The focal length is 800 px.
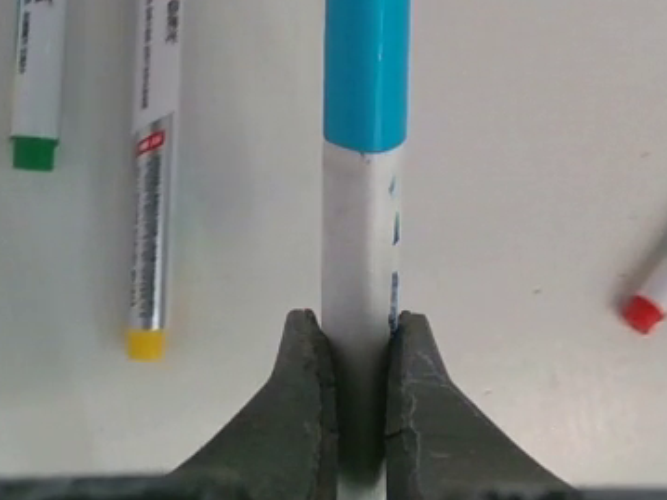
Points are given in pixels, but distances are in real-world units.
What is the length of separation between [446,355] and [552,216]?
5.0 cm

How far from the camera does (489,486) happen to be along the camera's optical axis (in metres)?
0.074

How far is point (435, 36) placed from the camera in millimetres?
212

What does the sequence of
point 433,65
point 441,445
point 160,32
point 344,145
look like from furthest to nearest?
point 433,65 > point 160,32 > point 344,145 > point 441,445

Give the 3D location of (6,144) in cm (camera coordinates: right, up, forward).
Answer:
(-7.5, 2.5, 18.8)

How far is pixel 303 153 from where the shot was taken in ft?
0.673

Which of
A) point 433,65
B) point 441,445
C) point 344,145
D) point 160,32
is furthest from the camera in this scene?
point 433,65

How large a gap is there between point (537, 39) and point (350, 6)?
0.125 meters

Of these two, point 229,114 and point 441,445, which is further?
point 229,114

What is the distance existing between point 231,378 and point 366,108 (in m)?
0.110

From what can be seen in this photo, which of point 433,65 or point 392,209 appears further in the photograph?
point 433,65

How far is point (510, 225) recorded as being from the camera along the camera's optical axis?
22.0 centimetres

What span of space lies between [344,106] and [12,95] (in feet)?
0.352

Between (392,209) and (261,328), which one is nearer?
(392,209)

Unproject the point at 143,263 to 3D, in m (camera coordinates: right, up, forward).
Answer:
(-0.044, -0.003, 0.190)

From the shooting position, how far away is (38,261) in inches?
7.58

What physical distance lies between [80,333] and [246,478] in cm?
13.1

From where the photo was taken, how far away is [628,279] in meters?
0.230

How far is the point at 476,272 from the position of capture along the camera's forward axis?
0.717ft

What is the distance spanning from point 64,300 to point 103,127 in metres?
0.042

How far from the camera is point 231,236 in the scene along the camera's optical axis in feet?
0.663

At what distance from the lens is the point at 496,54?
0.709 feet

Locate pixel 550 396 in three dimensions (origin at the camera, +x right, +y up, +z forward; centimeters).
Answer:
(6.3, -4.2, 22.6)
